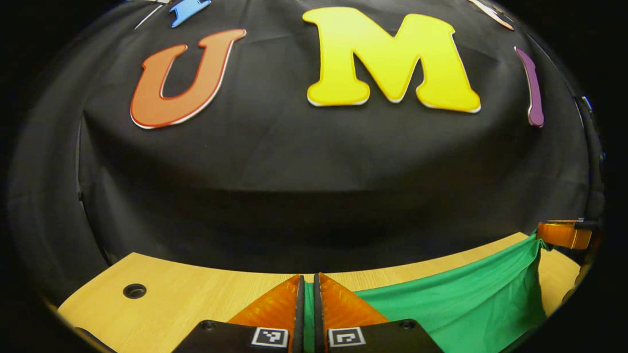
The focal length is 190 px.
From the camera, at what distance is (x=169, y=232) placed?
283mm

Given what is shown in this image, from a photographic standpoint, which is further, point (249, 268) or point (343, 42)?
point (249, 268)

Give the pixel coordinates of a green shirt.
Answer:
[462,309]

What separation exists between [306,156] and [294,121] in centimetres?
5.8

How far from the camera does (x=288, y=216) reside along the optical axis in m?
0.273

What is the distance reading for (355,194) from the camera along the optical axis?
0.855 feet

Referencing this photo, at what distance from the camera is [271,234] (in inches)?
11.01

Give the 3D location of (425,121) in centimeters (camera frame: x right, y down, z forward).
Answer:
(17.4, -9.8, 23.7)

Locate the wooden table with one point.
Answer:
(186, 303)

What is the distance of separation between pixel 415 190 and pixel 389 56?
25.6 centimetres

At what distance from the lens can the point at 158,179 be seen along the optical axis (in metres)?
0.263

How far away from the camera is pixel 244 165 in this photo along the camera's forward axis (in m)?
0.250

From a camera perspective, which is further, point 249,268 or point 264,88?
point 249,268

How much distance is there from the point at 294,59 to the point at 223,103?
133mm

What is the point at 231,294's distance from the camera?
0.203 meters

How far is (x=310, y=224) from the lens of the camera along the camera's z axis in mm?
275

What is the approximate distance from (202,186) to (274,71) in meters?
0.236

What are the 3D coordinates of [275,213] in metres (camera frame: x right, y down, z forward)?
(-0.059, 0.064, 0.272)
